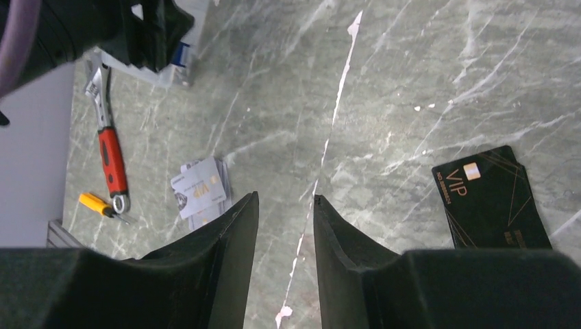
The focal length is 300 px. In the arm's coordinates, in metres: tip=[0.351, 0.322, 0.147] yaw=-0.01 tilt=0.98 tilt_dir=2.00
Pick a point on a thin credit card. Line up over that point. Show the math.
Thin credit card: at (483, 181)
Spot straight below the gripper: (370, 181)
Error right in the image: about 0.085 m
Error up in the image: about 0.004 m
Image right, in the arm's axes = (cos(yaw), sin(yaw)) = (cos(-0.01), sin(-0.01)) = (1.000, -0.010)
Image up, in the arm's axes = (-sin(yaw), cos(yaw)) = (0.010, 1.000)
Move = error right * image right + error up * image up = 0.085 * (1.000, -0.010) + 0.004 * (0.010, 1.000) = (0.085, 0.003) m
Target = tip + move = (0.351, 0.322) + (0.085, 0.003) = (0.436, 0.325) m
Length of the move = sqrt(0.085^2 + 0.003^2) = 0.085 m
Lined up to begin with (within 0.02 m)? 0.085 >= 0.02, so no
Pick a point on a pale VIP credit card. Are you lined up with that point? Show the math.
Pale VIP credit card: at (196, 185)
Spot straight below the gripper: (370, 181)
Error right in the image: about -0.210 m
Error up in the image: about -0.013 m
Image right, in the arm's axes = (cos(yaw), sin(yaw)) = (cos(-0.01), sin(-0.01)) = (1.000, -0.010)
Image up, in the arm's axes = (-sin(yaw), cos(yaw)) = (0.010, 1.000)
Move = error right * image right + error up * image up = -0.210 * (1.000, -0.010) + (-0.013) * (0.010, 1.000) = (-0.210, -0.011) m
Target = tip + move = (0.351, 0.322) + (-0.210, -0.011) = (0.141, 0.311) m
Length of the move = sqrt((-0.210)^2 + (-0.011)^2) = 0.210 m
Lined up (within 0.02 m)? 0.210 >= 0.02, so no
